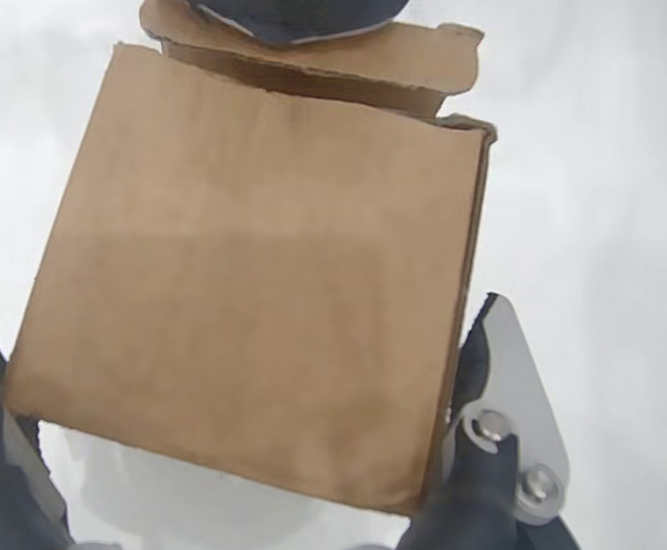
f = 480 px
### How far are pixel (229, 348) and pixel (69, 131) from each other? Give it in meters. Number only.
0.137

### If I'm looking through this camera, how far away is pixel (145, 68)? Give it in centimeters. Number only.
9.7

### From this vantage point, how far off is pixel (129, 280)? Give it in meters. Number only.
0.084

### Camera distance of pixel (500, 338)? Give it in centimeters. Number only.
11.2

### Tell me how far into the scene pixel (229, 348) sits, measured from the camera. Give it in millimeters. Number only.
83

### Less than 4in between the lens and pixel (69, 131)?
No

